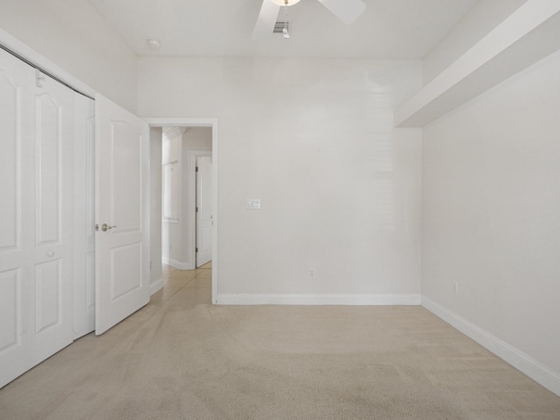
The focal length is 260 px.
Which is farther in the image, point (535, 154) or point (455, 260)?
point (455, 260)

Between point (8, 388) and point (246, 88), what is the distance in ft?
10.5

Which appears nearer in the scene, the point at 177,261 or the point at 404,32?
the point at 404,32

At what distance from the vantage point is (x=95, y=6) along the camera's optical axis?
7.63 feet

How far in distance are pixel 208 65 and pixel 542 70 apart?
3.00 metres

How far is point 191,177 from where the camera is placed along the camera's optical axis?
16.2 ft

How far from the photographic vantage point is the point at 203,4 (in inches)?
91.0

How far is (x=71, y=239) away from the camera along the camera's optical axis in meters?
2.16

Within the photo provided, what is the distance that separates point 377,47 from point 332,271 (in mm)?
2564

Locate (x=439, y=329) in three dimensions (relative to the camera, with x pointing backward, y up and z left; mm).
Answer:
(-2491, -1127, -1494)

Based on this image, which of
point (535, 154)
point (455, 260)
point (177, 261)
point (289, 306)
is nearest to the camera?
point (535, 154)

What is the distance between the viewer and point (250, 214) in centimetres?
311

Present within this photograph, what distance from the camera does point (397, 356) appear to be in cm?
202

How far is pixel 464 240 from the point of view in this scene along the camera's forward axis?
8.08 feet

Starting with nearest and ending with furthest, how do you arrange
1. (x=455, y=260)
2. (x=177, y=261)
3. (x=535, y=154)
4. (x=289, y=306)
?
(x=535, y=154)
(x=455, y=260)
(x=289, y=306)
(x=177, y=261)

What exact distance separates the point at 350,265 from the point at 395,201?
0.92 metres

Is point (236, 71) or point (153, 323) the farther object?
point (236, 71)

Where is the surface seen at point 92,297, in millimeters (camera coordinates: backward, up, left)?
(-2381, -796, 1715)

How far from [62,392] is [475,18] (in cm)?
417

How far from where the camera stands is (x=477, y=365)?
1.92 m

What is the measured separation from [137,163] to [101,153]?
0.53m

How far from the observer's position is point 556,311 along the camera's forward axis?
5.45ft

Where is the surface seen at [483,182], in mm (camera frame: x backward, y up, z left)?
(-2247, 233, -1713)
